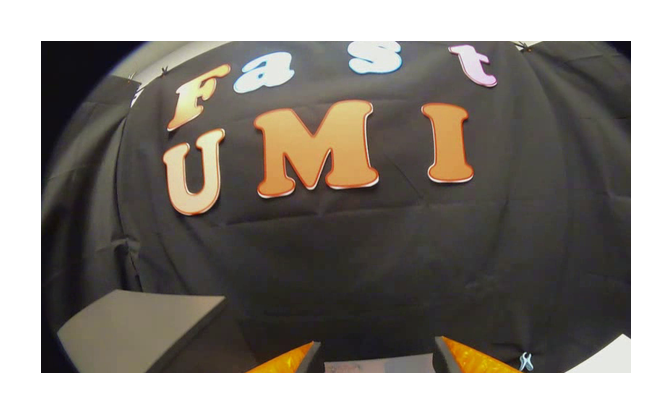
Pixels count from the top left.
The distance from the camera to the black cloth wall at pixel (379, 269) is 27.3 inches.
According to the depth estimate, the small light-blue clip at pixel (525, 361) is 22.4 inches from the camera.
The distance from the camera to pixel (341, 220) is 27.5 inches.
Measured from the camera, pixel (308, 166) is 27.6 inches away.
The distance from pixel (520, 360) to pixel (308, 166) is 51.1 inches.
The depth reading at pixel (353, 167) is 27.1 inches.
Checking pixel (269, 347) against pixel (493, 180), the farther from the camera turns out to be pixel (269, 347).
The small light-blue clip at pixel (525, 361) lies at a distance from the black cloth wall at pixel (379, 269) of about 35.3 inches.
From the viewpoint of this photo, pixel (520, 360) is 23.9 inches away.
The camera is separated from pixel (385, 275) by 27.2 inches.
